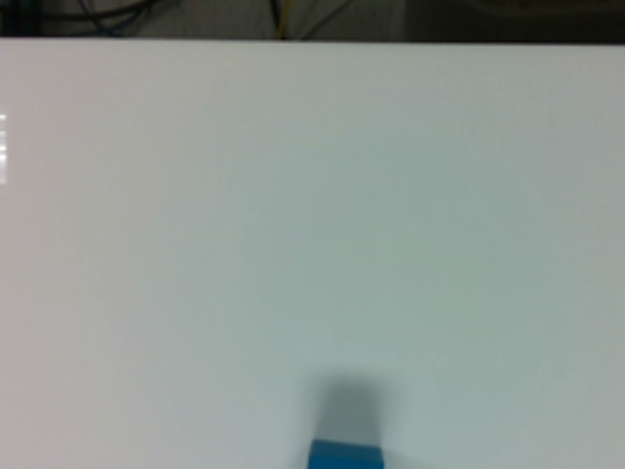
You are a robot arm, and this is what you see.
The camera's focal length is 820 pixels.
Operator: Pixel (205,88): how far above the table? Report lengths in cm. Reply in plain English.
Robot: Pixel (205,88) is 0.0 cm above the table.
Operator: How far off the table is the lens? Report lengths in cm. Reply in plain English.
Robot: The lens's height over the table is 33.7 cm.
